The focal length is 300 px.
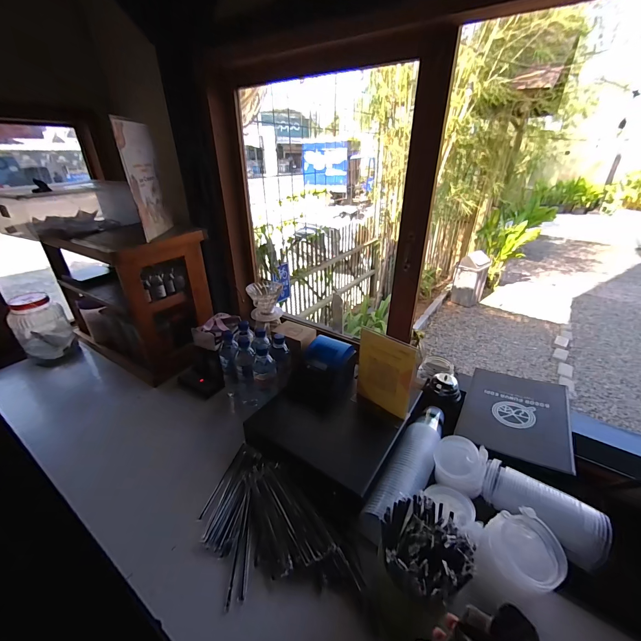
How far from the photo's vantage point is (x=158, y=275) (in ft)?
3.050

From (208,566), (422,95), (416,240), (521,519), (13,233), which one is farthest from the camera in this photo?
(13,233)

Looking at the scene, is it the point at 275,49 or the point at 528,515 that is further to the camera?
the point at 275,49

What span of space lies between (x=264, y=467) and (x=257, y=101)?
6.122ft

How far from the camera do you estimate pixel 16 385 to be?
995 millimetres

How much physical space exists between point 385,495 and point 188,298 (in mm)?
843

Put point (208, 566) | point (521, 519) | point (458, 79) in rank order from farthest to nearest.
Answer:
1. point (458, 79)
2. point (208, 566)
3. point (521, 519)

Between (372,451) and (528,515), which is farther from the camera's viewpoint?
(372,451)

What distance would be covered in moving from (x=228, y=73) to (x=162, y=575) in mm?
1209

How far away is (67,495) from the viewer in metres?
0.670

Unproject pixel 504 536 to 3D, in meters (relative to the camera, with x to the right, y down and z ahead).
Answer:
(0.293, 0.345, 0.484)

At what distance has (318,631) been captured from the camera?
19.01 inches

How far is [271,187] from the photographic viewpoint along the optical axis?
2434mm

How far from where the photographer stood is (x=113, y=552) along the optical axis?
0.569m

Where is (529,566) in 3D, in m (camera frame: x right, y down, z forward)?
(0.320, 0.377, 0.464)

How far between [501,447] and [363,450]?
0.329m

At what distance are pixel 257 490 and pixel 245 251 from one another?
2.696ft

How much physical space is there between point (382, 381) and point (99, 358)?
1.101 metres

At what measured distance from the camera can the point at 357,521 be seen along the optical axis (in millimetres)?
590

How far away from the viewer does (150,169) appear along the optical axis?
87.3 cm

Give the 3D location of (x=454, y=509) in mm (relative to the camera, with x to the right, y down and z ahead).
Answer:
(248, 350, 562)

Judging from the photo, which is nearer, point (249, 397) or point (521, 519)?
point (521, 519)

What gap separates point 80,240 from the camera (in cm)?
92.9
